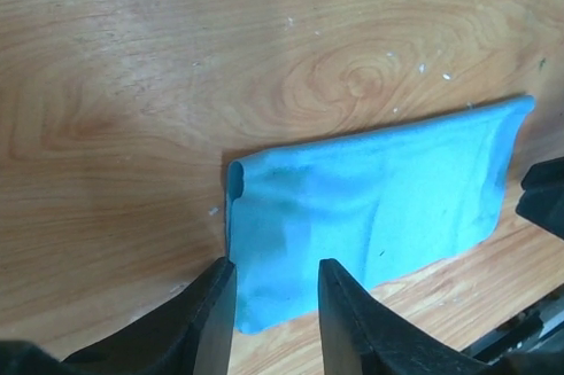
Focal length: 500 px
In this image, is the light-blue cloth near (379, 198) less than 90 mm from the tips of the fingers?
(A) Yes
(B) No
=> A
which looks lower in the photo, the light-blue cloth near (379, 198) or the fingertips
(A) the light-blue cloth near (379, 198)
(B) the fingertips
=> B
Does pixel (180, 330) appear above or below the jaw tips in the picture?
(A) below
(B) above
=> A
